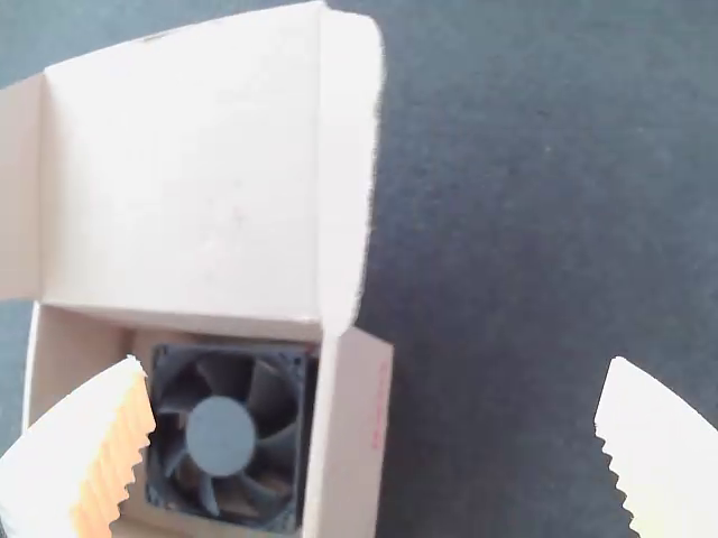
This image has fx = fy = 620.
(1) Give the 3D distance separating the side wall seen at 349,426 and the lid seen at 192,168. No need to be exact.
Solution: 126 mm
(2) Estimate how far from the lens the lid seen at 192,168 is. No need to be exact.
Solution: 246 mm
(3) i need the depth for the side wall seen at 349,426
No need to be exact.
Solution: 252 mm
